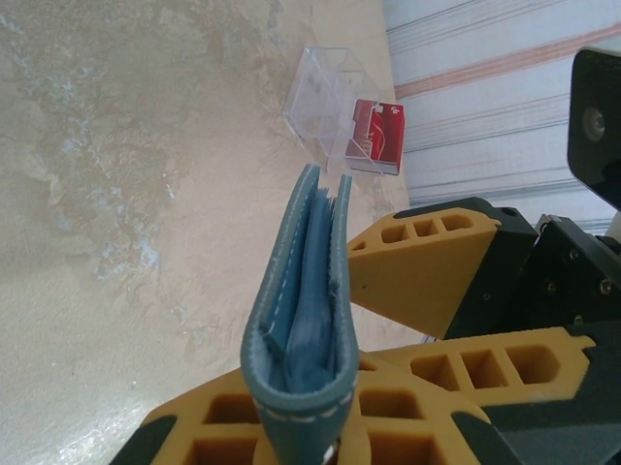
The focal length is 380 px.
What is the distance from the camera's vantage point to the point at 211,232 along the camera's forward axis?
27.2 centimetres

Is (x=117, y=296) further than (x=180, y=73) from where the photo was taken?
No

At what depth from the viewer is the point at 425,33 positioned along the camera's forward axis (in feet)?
2.29

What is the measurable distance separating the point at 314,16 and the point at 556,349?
449 millimetres

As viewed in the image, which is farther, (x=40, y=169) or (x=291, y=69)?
(x=291, y=69)

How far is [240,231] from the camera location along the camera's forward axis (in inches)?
11.77

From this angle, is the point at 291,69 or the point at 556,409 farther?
the point at 291,69

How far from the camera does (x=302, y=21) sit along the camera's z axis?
0.41 m

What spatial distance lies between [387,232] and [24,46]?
0.623 ft

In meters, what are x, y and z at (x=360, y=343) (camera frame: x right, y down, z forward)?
(0.068, 0.143, 0.476)

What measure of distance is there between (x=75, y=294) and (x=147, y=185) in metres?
0.07

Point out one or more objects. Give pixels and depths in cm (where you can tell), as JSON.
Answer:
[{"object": "red credit cards", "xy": [376, 137], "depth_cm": 41.3}, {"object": "clear plastic case", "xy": [324, 96]}, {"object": "card holder", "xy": [306, 292], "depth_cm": 6.8}]

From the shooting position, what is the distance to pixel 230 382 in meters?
0.07

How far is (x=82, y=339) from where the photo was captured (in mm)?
190

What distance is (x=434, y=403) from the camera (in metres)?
0.07

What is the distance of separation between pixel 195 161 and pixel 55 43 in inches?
3.99

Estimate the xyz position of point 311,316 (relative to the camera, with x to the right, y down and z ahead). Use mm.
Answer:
(1, 15, 64)

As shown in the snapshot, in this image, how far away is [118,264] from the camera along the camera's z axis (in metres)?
0.21
